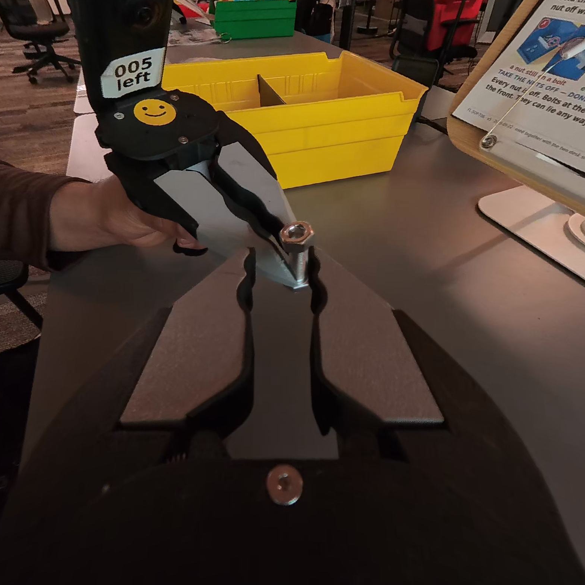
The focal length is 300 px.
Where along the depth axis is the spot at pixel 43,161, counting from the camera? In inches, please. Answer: I'd say 76.8 in.
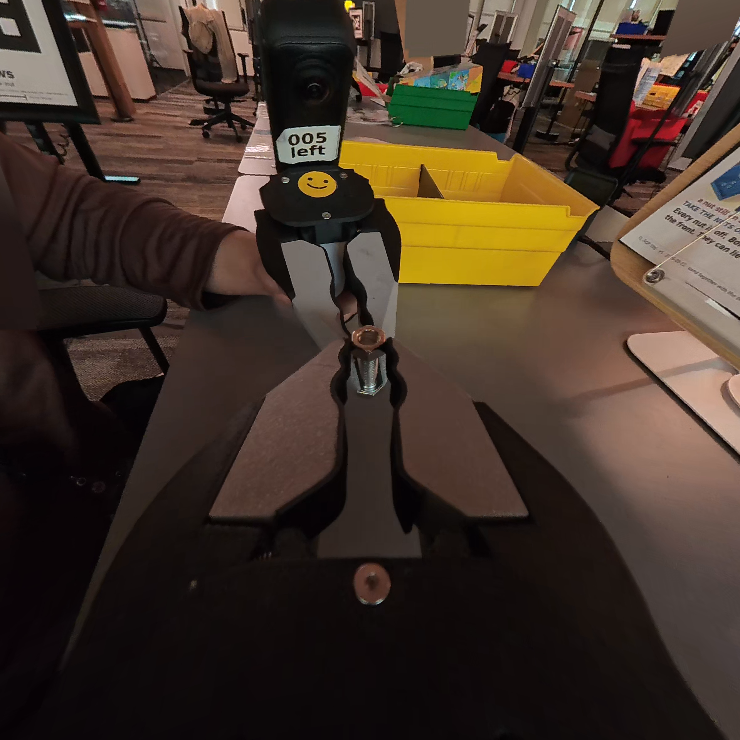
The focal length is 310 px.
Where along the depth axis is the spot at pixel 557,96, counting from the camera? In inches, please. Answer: I'd say 179.5 in.
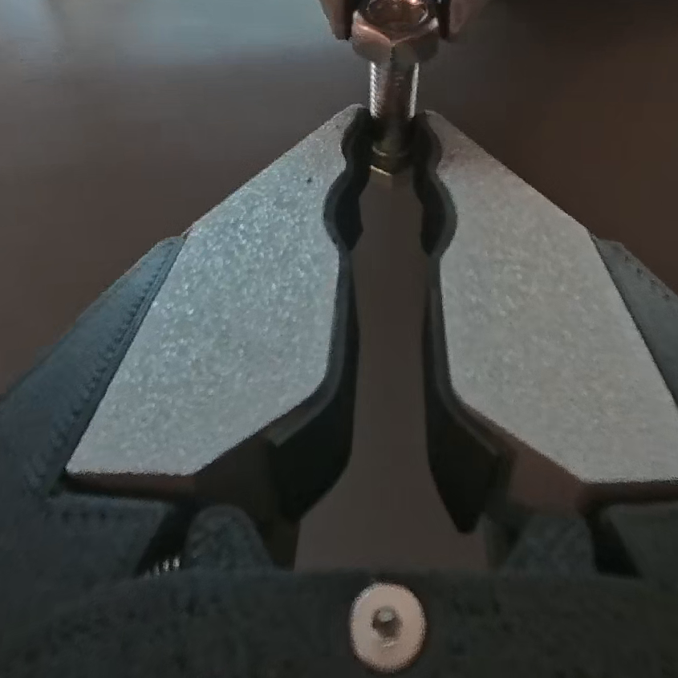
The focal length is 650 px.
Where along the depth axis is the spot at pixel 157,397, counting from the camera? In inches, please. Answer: I'd say 3.1 in.
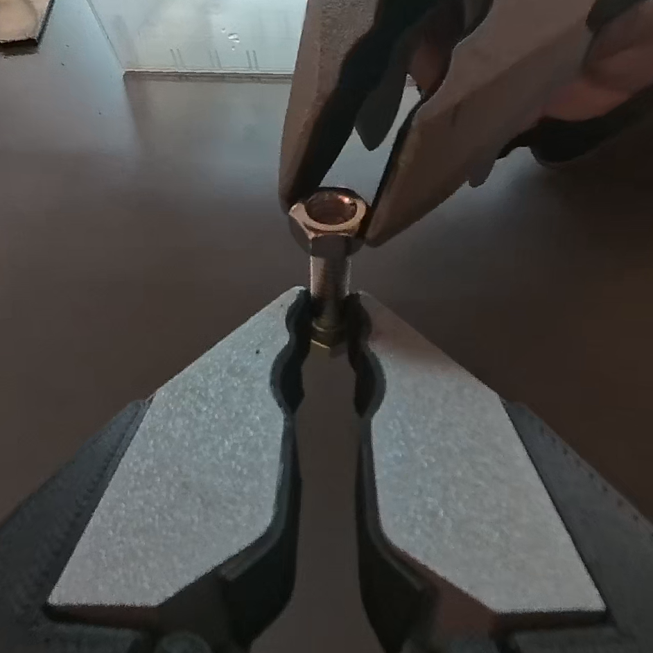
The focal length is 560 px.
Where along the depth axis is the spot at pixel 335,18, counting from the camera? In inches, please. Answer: I'd say 5.2 in.
